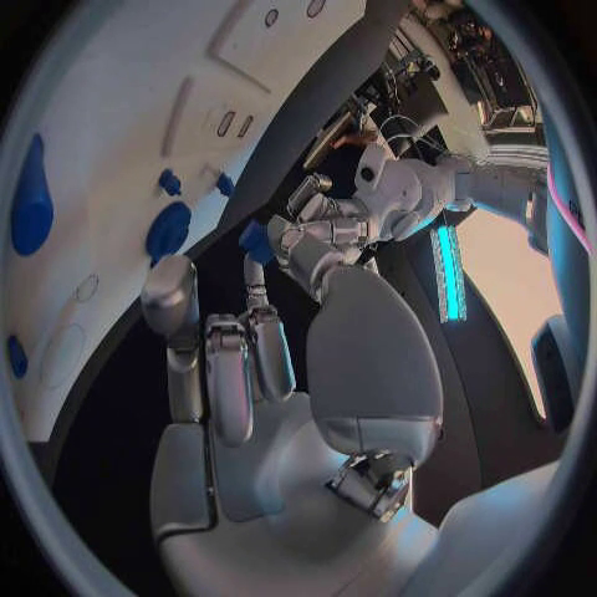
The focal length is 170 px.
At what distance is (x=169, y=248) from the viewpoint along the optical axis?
0.153m

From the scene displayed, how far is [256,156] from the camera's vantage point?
24.9 centimetres

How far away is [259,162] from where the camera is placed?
0.917ft

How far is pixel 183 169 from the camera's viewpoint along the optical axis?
12.0 centimetres

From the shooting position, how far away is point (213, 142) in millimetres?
123

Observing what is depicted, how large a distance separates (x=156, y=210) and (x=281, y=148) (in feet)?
0.992

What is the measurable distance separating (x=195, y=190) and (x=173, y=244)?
58 millimetres

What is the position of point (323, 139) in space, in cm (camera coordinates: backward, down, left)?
(-109.4, -99.7, -23.5)

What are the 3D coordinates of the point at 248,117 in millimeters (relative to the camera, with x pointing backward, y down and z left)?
(-137, -155, 50)

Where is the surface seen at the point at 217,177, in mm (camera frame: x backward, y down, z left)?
(-188, -128, 103)

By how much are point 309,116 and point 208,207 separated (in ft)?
0.896

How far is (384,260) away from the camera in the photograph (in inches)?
106.58

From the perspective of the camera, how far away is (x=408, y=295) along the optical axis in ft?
6.599

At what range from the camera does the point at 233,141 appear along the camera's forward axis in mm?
150

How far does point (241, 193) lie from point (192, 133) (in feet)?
0.796

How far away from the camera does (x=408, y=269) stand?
85.98 inches

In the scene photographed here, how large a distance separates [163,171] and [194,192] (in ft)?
0.224
